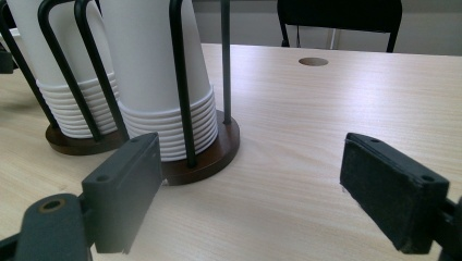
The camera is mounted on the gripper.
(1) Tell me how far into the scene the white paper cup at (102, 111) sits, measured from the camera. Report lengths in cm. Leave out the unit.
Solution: 21.4
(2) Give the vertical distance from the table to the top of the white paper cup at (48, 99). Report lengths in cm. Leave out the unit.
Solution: 5.0
